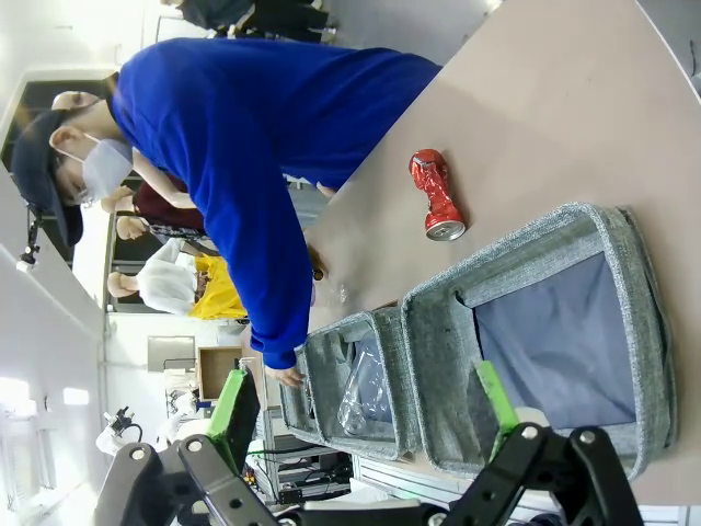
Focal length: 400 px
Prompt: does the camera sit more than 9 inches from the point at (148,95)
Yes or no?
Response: Yes.

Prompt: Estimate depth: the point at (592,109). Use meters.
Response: 0.322 meters.

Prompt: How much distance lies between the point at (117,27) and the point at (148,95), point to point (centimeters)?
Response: 353.4 centimeters.

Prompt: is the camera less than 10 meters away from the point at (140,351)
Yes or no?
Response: Yes.

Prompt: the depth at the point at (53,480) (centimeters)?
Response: 209.7 centimeters.

